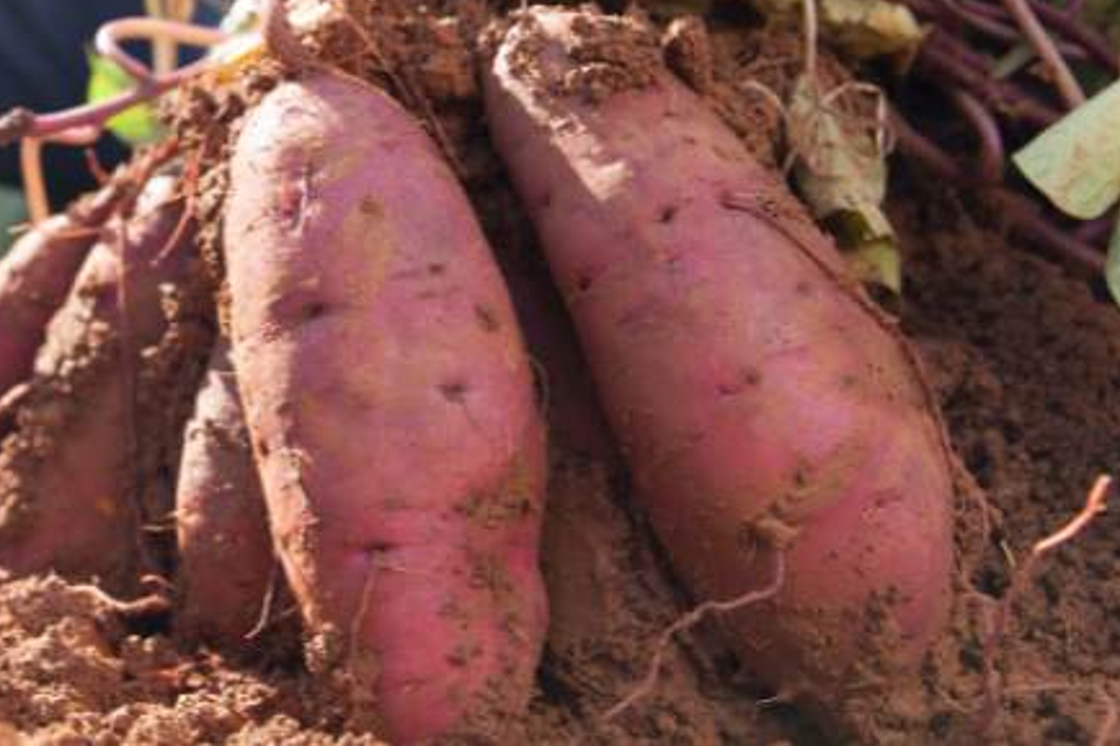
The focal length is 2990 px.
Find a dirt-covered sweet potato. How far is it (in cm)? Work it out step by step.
Pixel: (729, 360)
Edge pixels: (538, 9), (899, 669)
Size in pixels = √((899 - 538)² + (669 - 9)²) = 752 px
Real size ≈ 19.2 cm
Depth = focal length × real size / size in pixels = 2990 × 19.2 / 752 = 76.3 cm
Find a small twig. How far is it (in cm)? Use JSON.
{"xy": [16, 122], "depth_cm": 84.3}
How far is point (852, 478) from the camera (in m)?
0.750
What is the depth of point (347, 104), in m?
0.789
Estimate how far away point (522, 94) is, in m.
0.799
